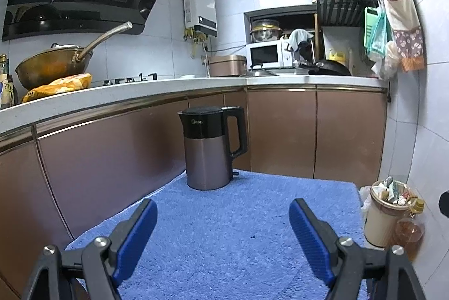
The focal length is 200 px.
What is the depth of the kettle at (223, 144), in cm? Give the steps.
True size ~ 19.4 cm
Edge pixels: (184, 150), (247, 142)
Size in the image = sqrt((247 - 184)**2 + (150 - 142)**2) = 64 px
Depth = focal length * true size / size in the image = 200 * 19.4 / 64 = 60.6 cm
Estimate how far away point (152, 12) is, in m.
1.152
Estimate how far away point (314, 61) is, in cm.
135.4
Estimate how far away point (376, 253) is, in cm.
6.1
